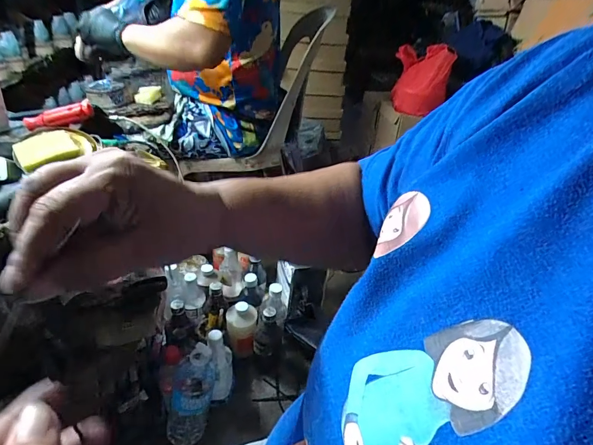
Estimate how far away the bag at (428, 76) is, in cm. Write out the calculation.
Edges: (410, 45), (410, 115)
Real span ~ 20.4 cm
Span in pixels = 115 - 45 = 70 px
Focal length ~ 370 px
Depth = focal length * real span / span in pixels = 370 * 20.4 / 70 = 107.8 cm
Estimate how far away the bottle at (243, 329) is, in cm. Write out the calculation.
Edges: (241, 301), (241, 358)
Real span ~ 13.7 cm
Span in pixels = 358 - 301 = 57 px
Depth = focal length * real span / span in pixels = 370 * 13.7 / 57 = 88.9 cm
